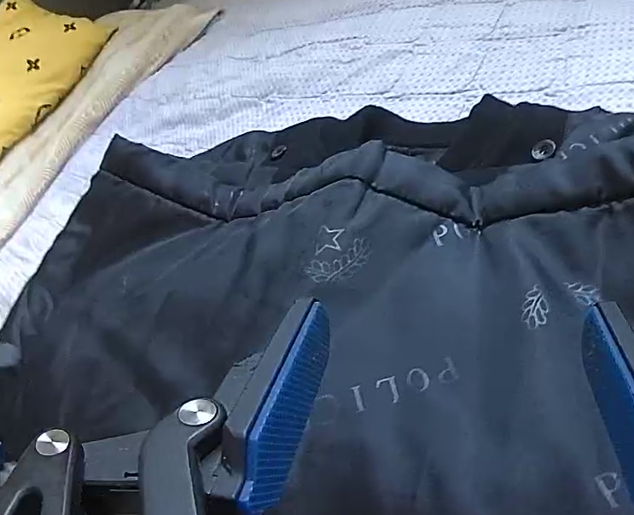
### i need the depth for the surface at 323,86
The range from the camera to the surface at 323,86 is 49.9 cm.

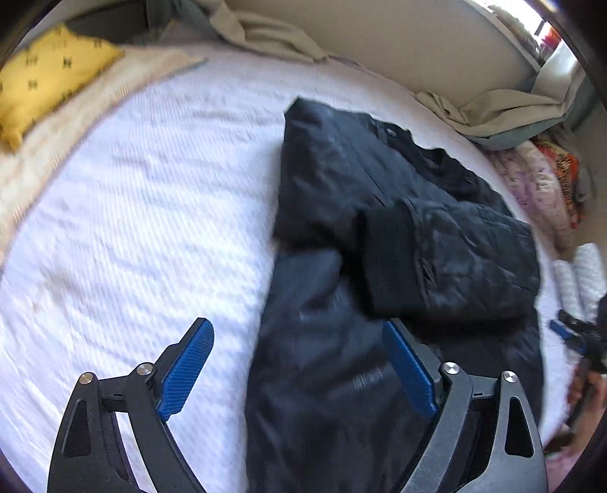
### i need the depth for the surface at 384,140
The range from the camera to the surface at 384,140 is 30.0 cm.

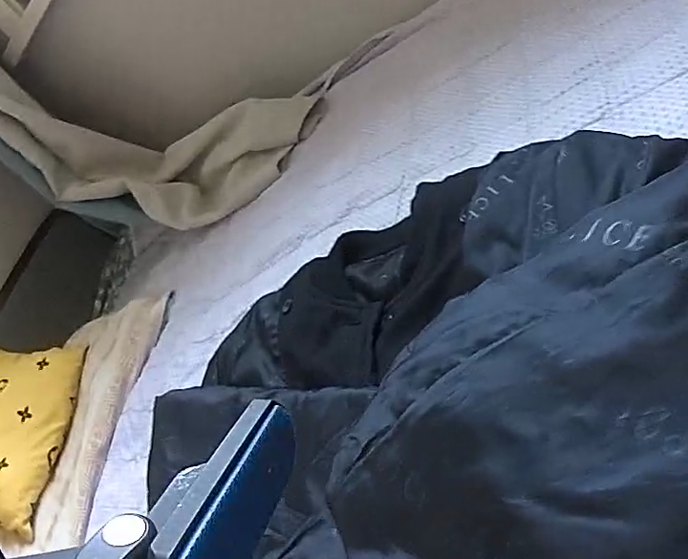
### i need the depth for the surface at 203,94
The range from the camera to the surface at 203,94 is 104.1 cm.

